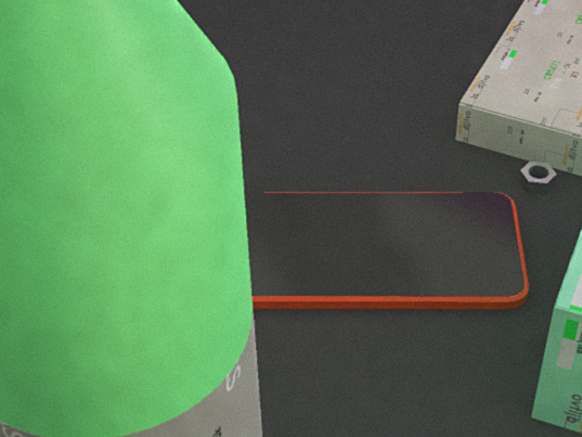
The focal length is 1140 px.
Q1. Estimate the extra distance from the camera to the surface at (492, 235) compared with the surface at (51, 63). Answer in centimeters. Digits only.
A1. 32.2

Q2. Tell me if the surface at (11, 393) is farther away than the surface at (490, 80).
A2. no

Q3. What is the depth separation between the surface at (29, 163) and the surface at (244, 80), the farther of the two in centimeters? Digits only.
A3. 42.9

